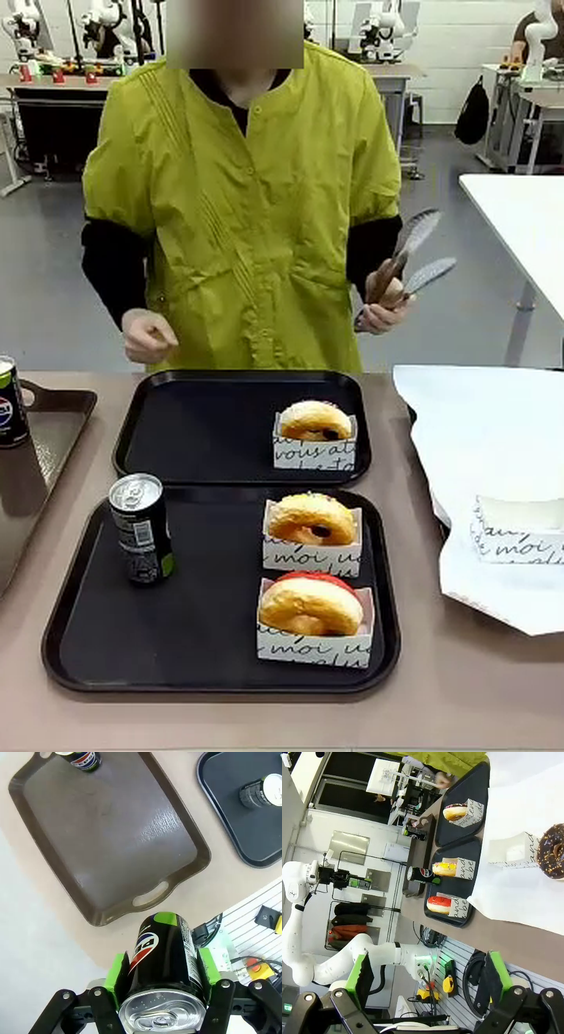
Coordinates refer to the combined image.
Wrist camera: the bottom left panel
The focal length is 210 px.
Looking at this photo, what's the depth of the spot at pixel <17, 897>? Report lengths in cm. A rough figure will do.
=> Maybe 47 cm.
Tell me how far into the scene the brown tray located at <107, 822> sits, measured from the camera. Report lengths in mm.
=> Maybe 399 mm.
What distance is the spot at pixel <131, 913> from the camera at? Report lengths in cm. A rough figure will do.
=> Roughly 46 cm.
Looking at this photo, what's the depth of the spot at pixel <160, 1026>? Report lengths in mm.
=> It's roughly 115 mm from the lens.
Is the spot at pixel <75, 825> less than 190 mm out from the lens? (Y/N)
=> N.
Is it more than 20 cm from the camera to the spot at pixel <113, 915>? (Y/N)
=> Y.
